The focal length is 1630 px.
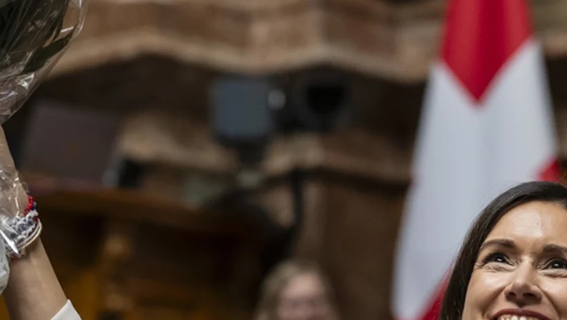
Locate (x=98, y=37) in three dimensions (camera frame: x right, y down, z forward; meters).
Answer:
(-0.71, -0.48, 6.39)

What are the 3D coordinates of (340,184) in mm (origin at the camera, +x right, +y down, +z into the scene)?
(221, 95, 6377)

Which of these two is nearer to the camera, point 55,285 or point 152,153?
point 55,285

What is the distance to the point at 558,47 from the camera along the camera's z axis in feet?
20.3

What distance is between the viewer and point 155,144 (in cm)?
637

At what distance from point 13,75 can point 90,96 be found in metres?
4.50

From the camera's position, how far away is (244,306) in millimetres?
6332

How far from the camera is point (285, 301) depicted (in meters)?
4.47

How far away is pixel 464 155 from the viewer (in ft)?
18.7

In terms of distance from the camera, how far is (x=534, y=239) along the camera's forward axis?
2093 mm

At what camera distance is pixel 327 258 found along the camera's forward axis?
6265 millimetres

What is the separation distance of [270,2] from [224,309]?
1241mm

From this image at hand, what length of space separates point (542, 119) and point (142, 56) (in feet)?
5.27

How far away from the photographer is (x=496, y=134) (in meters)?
5.63

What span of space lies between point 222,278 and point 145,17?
3.45 ft

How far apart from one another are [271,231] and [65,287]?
92 centimetres

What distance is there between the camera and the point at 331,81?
607 cm

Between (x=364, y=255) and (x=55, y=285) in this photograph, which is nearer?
(x=55, y=285)

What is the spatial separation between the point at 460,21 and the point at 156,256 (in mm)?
1408

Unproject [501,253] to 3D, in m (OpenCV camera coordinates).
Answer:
(0.28, 0.12, 2.11)

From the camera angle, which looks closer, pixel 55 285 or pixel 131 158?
pixel 55 285
